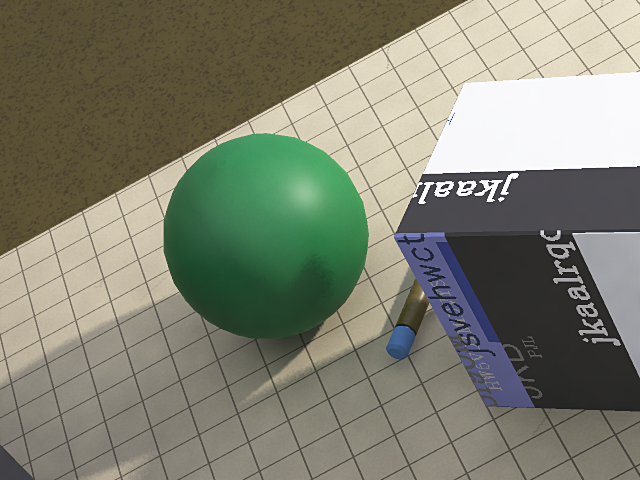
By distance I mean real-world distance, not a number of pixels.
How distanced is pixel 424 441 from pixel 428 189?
0.283 feet

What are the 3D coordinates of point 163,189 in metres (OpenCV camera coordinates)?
(-0.059, -0.019, 0.765)

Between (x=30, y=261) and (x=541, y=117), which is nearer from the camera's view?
(x=541, y=117)

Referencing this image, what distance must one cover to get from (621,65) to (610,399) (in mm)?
159

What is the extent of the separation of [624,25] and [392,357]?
0.16m

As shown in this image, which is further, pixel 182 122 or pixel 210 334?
pixel 182 122

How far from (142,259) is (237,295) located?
11.1 cm

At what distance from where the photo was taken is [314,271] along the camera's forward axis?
0.64m

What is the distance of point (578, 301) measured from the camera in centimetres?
56.0

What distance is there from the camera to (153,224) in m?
0.75

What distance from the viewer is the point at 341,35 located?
223.8cm

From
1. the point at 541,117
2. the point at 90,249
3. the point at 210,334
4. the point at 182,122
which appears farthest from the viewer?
the point at 182,122

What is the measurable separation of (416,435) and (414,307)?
49 mm

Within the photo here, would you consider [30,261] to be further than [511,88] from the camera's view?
Yes

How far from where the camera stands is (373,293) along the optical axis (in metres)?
0.67

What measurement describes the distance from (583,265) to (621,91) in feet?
0.18

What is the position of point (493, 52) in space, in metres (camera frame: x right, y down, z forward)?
(0.064, -0.069, 0.740)

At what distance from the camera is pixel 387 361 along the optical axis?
648 mm

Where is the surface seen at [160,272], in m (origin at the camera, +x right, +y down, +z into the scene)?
(-0.058, 0.012, 0.730)

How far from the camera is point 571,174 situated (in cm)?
55.5

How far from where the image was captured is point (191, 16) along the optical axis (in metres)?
2.40

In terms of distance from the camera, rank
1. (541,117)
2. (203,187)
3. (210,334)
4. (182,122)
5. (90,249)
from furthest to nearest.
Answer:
(182,122)
(90,249)
(210,334)
(203,187)
(541,117)

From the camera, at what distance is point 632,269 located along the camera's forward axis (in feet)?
1.77
